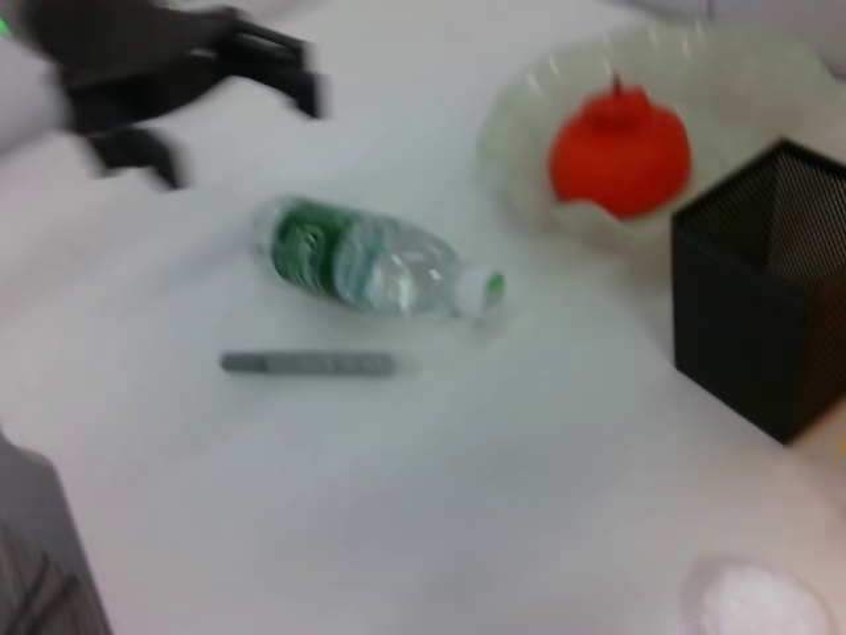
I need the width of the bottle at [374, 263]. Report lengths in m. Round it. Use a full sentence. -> A grasp on the bottle at [374, 263] requires a jaw opening of about 0.06 m.
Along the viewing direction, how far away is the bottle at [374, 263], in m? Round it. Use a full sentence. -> The range from the camera to the bottle at [374, 263] is 0.47 m.
